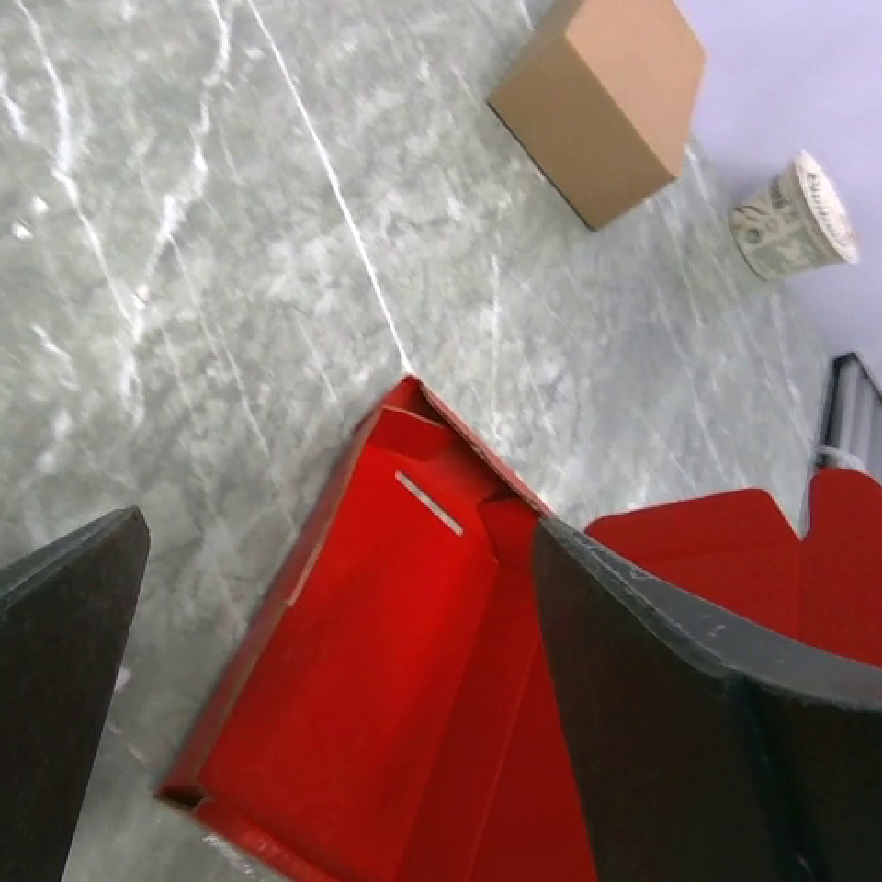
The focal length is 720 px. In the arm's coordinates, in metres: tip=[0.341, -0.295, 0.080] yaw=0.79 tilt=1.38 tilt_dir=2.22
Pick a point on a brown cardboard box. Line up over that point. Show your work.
Brown cardboard box: pixel (596, 96)
Going straight down, the gripper lands at: (203, 591)
Offset right in the picture ~ 0.150 m
Offset up in the picture ~ 0.256 m
Picture right, in the arm's axes = (cos(yaw), sin(yaw)) = (cos(0.79), sin(0.79)) = (0.704, 0.710)
Picture up, in the arm's axes = (-sin(yaw), cos(yaw)) = (-0.710, 0.704)
Move = offset right * picture right + offset up * picture up = 0.150 * (0.704, 0.710) + 0.256 * (-0.710, 0.704) = (-0.076, 0.287) m
Target = tip + move = (0.341, -0.295) + (-0.076, 0.287) = (0.265, -0.008) m
Distance to move = sqrt((-0.076)**2 + 0.287**2) = 0.297 m
Lined up to begin with (within 0.02 m)? 0.297 >= 0.02, so no
